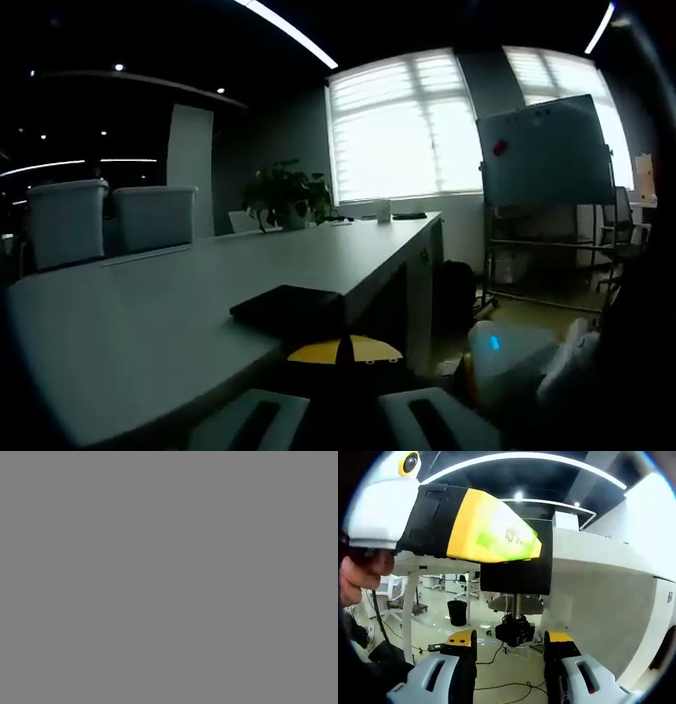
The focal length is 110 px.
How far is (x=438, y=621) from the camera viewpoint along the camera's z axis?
1.186 m

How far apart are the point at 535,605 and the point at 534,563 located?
96.4 cm

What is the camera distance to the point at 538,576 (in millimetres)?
68

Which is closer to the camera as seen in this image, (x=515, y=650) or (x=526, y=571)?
(x=526, y=571)

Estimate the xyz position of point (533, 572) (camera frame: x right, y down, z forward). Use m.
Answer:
(0.013, -0.003, 0.068)

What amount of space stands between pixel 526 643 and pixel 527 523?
45.02 inches

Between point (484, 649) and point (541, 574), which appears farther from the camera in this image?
point (484, 649)

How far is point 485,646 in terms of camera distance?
88.9cm

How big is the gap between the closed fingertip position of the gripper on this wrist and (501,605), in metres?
0.818

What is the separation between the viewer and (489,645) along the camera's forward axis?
915 mm

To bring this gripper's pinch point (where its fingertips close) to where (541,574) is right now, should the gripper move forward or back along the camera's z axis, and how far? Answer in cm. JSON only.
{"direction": "back", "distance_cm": 6.0}

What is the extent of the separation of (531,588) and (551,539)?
0.113 ft

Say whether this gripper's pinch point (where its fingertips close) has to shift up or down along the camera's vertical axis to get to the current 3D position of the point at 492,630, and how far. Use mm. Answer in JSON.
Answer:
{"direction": "down", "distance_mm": 578}

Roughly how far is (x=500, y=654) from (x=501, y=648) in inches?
3.38

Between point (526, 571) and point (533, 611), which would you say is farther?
point (533, 611)

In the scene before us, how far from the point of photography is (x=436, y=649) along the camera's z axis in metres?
0.648

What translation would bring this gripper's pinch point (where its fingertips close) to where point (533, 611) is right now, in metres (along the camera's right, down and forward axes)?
(0.178, 0.235, 0.788)

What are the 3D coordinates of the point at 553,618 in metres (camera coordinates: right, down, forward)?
(0.313, 0.310, 0.772)

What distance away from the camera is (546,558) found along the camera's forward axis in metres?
0.067

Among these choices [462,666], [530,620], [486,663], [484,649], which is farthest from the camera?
[530,620]

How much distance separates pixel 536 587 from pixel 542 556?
0.067ft

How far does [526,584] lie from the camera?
6.9 centimetres

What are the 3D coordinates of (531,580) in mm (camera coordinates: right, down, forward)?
(12, 2, 69)

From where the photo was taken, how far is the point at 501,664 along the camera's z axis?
0.671 m

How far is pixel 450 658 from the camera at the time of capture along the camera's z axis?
51mm

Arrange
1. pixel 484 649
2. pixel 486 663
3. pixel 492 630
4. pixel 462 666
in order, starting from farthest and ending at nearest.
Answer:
pixel 492 630
pixel 484 649
pixel 486 663
pixel 462 666

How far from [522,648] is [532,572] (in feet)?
3.494
